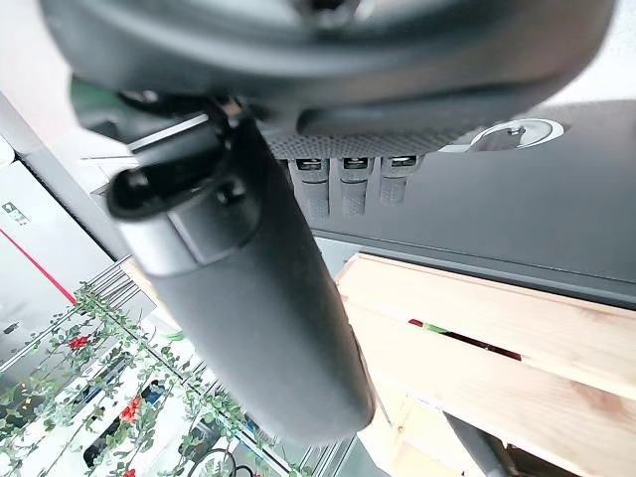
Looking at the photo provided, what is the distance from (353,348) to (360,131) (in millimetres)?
63

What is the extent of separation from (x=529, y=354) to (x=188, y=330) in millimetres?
281

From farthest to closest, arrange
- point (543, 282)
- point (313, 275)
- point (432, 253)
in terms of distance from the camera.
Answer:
point (432, 253) → point (543, 282) → point (313, 275)

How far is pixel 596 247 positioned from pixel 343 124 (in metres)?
0.34

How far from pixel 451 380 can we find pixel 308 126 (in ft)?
0.86

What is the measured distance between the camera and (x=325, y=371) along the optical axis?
8.2 cm

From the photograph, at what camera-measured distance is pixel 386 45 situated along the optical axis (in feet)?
0.15

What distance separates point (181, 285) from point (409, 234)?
0.36 m

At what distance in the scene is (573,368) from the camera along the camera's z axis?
0.753ft

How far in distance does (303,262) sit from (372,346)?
263 mm

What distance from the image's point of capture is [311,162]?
0.399 ft

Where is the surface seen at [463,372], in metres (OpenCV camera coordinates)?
(0.127, 0.108, 0.258)

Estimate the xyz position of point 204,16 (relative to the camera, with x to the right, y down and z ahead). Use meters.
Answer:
(-0.015, -0.031, 0.041)

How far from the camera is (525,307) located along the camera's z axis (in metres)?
0.28

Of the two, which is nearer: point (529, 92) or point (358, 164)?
point (529, 92)

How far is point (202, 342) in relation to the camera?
0.07 metres

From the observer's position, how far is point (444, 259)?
1.135 feet

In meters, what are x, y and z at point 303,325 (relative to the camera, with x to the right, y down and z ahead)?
(-0.003, 0.020, 0.075)

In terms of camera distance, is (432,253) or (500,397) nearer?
(500,397)

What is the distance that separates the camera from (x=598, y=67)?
1.430 feet

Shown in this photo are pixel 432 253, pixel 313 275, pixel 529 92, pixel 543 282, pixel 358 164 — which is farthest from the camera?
pixel 432 253

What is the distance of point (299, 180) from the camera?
0.14 metres

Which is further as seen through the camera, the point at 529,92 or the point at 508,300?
the point at 508,300
